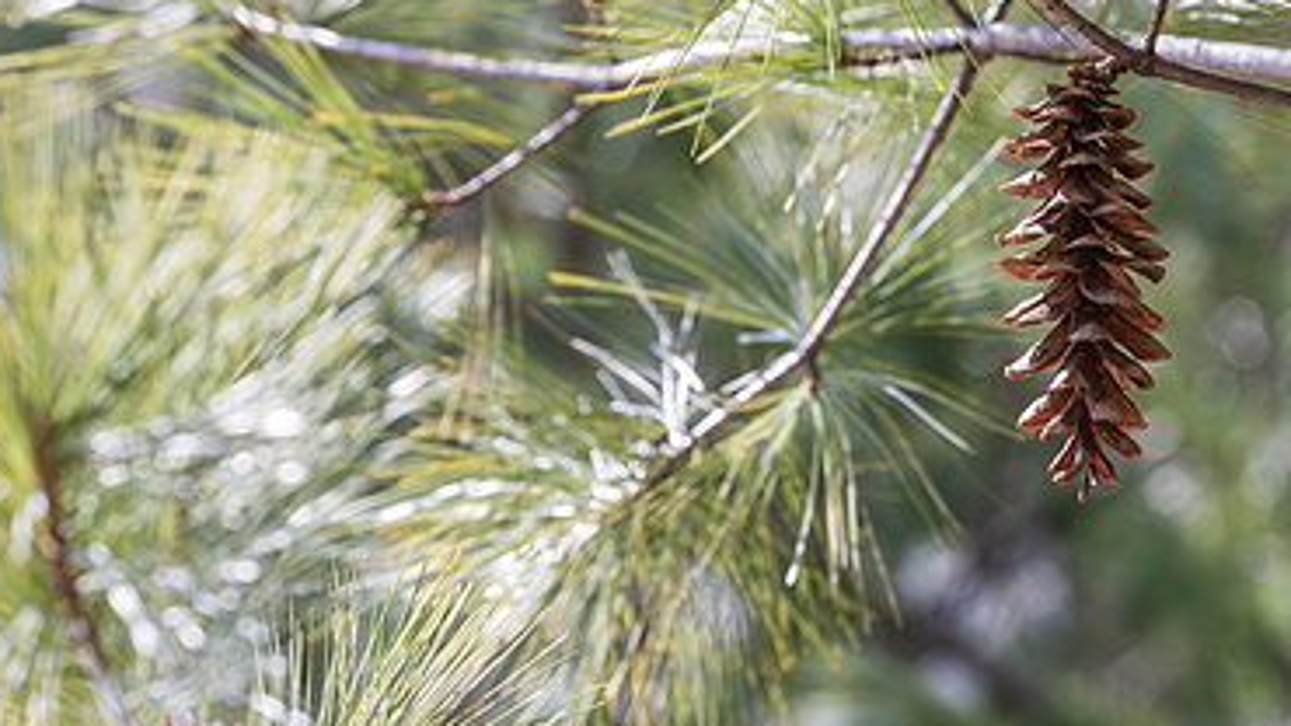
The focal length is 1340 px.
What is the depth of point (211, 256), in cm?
57.5
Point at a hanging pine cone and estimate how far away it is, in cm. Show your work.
Pixel: (1086, 273)
Edges: (1076, 68), (1083, 497)
Size in pixels = sqrt((1083 - 1076)**2 + (497 - 68)**2) = 429 px
Physical size ~ 12.5 cm
Distance = focal length * physical size / size in pixels = 1340 * 12.5 / 429 = 39.0 cm
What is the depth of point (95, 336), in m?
0.524
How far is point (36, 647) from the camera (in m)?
0.501
